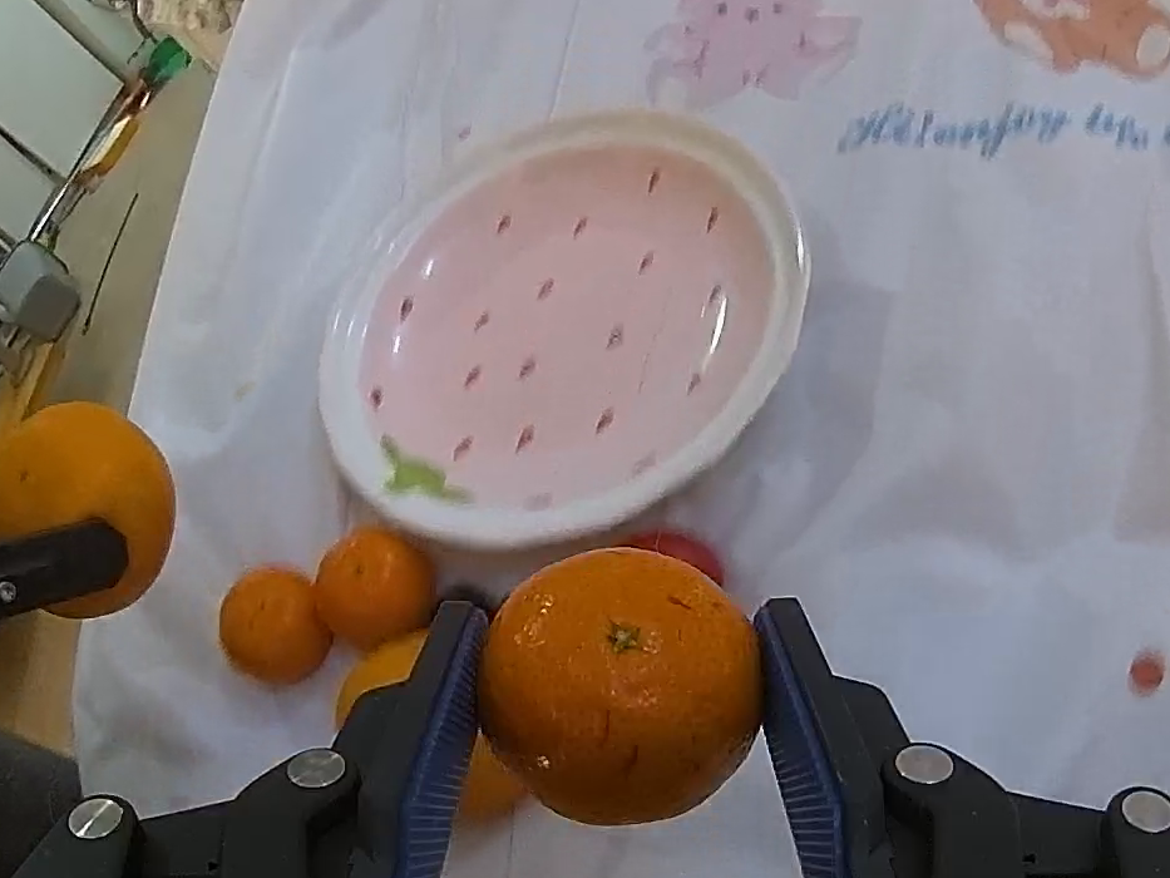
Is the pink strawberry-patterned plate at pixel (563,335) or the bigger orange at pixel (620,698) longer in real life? pink strawberry-patterned plate
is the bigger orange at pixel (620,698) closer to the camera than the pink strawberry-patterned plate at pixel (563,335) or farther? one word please closer
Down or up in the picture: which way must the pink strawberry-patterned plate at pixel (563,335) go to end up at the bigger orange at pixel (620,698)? down
